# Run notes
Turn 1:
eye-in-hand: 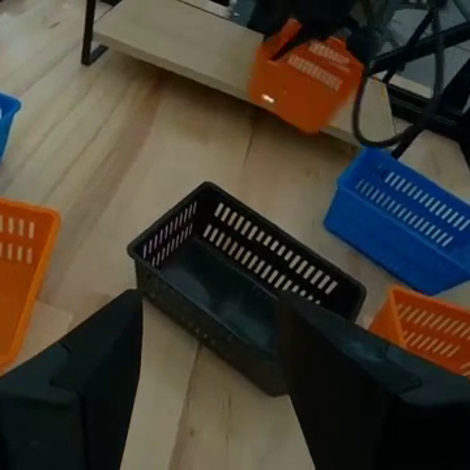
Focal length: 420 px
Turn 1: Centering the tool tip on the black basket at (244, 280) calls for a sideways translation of 2.0 in to the right.
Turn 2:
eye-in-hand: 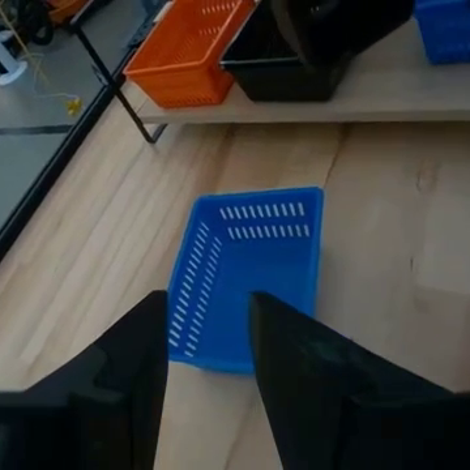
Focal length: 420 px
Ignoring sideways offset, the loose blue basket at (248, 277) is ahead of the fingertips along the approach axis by 9.9 in.
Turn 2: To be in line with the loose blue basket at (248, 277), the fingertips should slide 2.2 in to the right.
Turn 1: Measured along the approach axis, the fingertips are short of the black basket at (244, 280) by 9.5 in.
